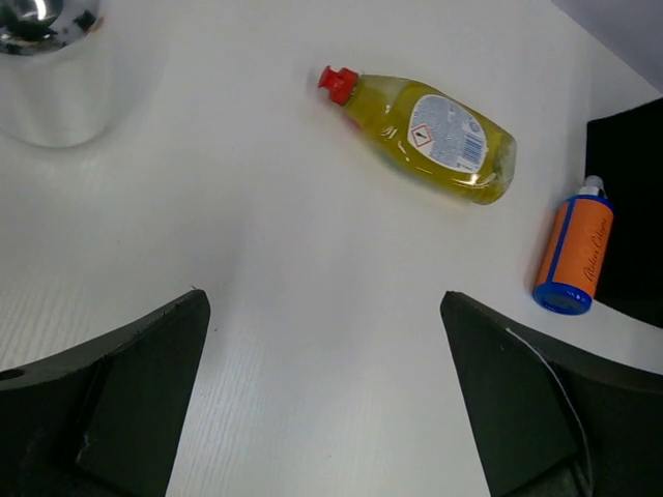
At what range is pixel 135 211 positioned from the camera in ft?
0.934

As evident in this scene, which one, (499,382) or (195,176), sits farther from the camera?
(195,176)

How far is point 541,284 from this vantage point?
0.441 m

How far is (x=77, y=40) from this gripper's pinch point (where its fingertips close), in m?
0.172

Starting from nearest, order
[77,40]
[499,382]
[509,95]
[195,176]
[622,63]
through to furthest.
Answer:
[499,382] < [77,40] < [195,176] < [509,95] < [622,63]

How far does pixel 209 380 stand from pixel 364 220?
0.613 feet

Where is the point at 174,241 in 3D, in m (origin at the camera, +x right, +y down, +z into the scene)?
(-0.115, -0.008, 0.293)

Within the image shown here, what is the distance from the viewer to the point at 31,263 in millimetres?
253

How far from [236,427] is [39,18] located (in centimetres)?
26.4

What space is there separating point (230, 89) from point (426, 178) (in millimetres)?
191

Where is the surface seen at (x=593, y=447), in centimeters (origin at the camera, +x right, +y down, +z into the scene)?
(4.4, 3.3, 6.7)

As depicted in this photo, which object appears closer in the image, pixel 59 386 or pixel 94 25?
pixel 59 386

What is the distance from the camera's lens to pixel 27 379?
0.071 metres

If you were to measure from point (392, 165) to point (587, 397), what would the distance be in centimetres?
34.4

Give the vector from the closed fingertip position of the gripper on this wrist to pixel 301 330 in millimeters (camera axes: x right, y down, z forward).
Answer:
(-23, 44, 177)

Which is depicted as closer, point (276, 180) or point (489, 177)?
point (276, 180)

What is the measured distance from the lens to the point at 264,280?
319 millimetres

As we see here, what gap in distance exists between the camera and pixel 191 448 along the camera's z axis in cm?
27.7

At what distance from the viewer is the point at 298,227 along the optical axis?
0.339 m

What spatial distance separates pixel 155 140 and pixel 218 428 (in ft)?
0.705

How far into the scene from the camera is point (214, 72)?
32.7 centimetres

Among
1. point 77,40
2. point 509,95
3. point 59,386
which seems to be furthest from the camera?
point 509,95

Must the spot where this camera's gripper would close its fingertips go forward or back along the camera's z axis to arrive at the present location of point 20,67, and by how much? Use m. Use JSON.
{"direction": "forward", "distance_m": 0.036}

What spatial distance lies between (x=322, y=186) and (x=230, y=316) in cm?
13.6

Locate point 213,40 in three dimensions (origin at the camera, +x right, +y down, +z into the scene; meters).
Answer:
(-0.098, -0.174, 0.330)

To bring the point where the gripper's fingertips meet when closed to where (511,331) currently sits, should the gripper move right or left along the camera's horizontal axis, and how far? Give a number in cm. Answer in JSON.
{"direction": "right", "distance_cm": 4.8}

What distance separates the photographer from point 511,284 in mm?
444
